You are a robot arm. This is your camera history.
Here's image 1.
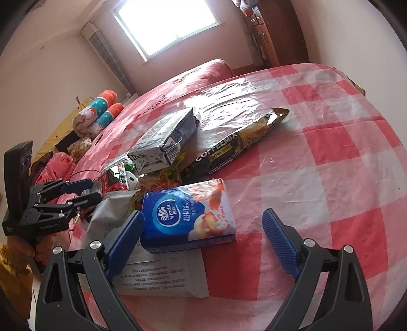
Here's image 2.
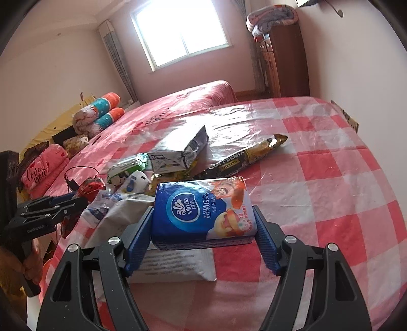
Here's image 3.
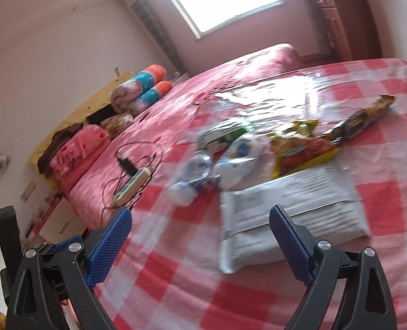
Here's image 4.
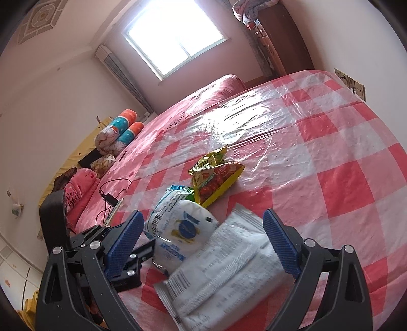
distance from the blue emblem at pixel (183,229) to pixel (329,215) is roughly 0.157 m
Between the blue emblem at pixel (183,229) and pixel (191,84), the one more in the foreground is the blue emblem at pixel (183,229).
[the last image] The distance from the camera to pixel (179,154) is 0.375 m.
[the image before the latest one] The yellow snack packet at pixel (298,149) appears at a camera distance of 0.180 m.
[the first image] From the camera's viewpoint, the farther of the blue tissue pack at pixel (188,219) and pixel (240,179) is pixel (240,179).
